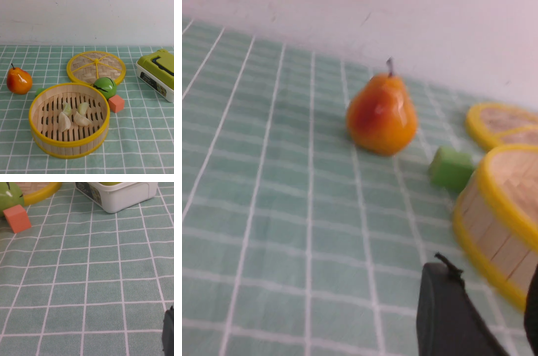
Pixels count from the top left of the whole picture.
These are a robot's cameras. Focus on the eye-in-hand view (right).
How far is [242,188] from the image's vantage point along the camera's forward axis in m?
0.358

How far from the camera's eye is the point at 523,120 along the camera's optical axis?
2.211 ft

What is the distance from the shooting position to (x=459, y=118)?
2.138ft

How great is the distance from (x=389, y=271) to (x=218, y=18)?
491mm

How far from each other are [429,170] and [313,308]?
0.239 meters

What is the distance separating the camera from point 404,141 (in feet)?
1.500

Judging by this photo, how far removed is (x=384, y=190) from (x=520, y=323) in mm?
305

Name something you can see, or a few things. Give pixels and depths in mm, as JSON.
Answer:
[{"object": "pear", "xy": [382, 115], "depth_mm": 437}]

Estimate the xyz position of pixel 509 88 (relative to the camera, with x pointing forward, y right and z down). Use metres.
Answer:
(0.762, 0.242, -0.147)

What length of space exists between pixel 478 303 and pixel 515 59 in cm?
51.3

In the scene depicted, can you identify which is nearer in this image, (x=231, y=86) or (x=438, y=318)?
(x=438, y=318)

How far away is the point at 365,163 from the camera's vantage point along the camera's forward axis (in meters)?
0.454

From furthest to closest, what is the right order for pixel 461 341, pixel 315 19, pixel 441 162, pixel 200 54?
pixel 315 19 → pixel 200 54 → pixel 441 162 → pixel 461 341

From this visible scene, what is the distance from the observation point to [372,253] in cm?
34.3

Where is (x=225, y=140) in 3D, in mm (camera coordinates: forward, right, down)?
(411, -126, -35)

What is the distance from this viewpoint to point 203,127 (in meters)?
0.417

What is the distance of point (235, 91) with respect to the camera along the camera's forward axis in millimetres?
499

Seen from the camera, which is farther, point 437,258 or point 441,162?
point 441,162
